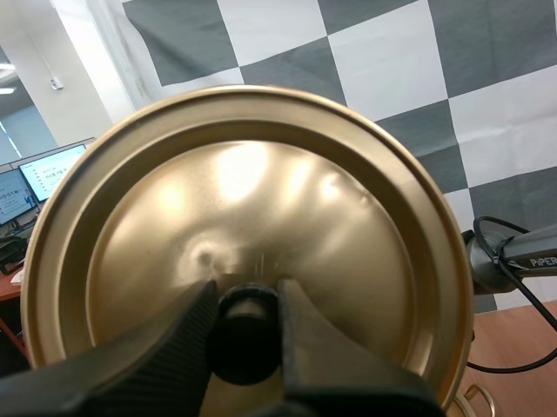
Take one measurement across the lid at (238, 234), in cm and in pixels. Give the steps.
True size ≈ 17.0 cm
Opposite edges: (40, 215), (465, 256)
Apparent size = √((465 - 40)² + (256 - 215)²) = 427 px
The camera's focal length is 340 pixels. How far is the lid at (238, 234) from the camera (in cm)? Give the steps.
Depth = focal length × true size / apparent size = 340 × 17.0 / 427 = 13.5 cm
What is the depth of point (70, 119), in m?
3.023
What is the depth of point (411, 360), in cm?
13.8
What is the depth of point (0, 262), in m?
1.763
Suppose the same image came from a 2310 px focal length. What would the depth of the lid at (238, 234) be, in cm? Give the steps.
Depth = focal length × true size / apparent size = 2310 × 17.0 / 427 = 92.0 cm
